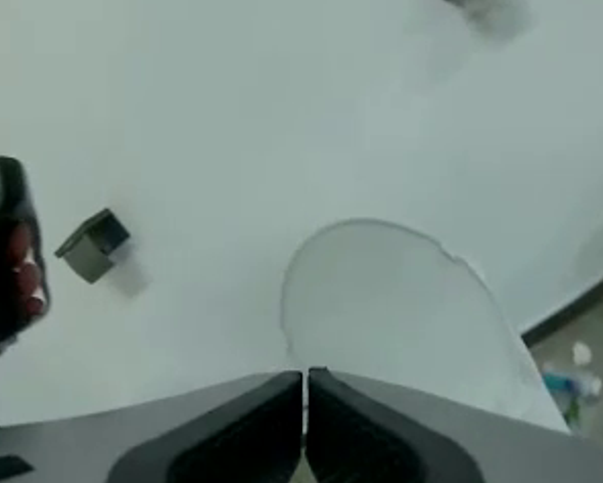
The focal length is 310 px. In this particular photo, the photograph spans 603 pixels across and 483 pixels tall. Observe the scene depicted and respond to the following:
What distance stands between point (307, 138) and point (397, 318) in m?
0.42

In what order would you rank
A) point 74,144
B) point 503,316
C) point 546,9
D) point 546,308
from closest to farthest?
point 503,316 → point 546,9 → point 74,144 → point 546,308

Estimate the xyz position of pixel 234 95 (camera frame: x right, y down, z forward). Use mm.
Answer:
(-148, -316, 618)

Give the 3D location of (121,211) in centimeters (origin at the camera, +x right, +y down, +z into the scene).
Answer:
(-47.9, -7.4, 75.3)

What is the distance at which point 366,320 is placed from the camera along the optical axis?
1.520 ft

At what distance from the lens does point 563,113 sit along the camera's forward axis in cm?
57.5

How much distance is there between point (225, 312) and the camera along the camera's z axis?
86.5cm

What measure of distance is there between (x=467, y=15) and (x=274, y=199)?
59.8 cm

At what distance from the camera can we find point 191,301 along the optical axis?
0.86 m

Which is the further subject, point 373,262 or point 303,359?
point 303,359

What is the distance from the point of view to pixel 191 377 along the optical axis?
39.47 inches

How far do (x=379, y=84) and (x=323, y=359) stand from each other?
54.6 centimetres

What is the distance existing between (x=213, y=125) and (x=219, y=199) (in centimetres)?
17.4

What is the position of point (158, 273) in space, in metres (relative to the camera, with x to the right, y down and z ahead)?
(-0.402, 0.092, 0.825)

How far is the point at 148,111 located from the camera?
640 millimetres

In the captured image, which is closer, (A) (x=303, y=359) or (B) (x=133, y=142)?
(A) (x=303, y=359)

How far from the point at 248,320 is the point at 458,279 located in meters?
0.61

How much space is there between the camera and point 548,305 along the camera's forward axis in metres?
0.80

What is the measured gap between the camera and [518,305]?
2.636ft

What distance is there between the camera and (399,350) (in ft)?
1.53

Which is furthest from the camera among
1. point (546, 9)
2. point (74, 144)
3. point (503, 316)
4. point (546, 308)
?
point (546, 308)

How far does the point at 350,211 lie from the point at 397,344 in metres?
0.34
